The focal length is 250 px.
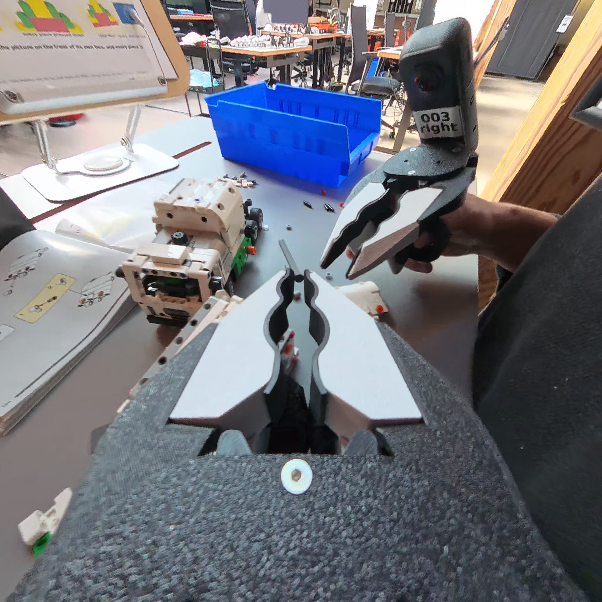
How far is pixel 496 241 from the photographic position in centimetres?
27.2

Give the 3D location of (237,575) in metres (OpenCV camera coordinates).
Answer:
(-0.010, 0.042, 0.038)

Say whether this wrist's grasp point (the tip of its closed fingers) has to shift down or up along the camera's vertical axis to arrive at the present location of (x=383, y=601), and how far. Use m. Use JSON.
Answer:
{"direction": "down", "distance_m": 0.058}

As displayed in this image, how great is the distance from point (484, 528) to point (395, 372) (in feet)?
0.124

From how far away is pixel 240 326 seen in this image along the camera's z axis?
0.311 feet

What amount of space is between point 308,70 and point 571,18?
16.631ft

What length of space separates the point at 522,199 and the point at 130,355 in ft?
2.962

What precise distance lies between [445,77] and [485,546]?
0.830ft

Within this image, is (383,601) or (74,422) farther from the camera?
(74,422)

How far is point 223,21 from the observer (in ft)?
9.735

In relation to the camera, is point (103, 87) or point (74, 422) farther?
point (103, 87)

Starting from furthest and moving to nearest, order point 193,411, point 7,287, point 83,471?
point 7,287 → point 83,471 → point 193,411

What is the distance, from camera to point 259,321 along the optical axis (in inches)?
3.83

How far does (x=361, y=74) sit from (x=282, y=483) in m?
3.594

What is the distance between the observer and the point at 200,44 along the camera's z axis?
2293 mm

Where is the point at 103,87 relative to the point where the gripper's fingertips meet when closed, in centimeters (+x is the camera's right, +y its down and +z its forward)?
(-26.8, -27.5, 19.0)

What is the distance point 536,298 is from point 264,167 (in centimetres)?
48.7

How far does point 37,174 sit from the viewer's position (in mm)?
441

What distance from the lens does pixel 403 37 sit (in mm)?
3451

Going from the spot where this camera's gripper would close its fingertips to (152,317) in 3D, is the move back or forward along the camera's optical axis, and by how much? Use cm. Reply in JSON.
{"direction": "forward", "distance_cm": 8.7}

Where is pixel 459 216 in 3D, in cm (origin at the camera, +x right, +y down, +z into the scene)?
(15.9, -8.5, 25.3)

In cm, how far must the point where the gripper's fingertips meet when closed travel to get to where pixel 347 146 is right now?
35.3

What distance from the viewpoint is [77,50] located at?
1.099ft

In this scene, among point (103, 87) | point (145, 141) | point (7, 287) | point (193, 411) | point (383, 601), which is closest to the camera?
point (383, 601)

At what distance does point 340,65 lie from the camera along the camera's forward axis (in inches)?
175.07

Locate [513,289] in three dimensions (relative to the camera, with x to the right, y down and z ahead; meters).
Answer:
(0.193, -0.010, 0.229)
